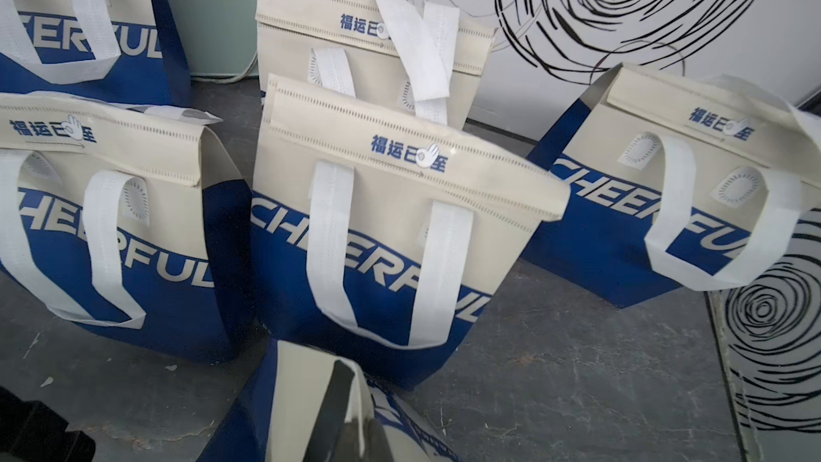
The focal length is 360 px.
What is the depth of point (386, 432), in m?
0.095
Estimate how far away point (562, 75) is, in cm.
57.8
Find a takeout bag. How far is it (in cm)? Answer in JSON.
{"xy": [118, 192], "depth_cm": 20.7}
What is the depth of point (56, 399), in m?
0.352
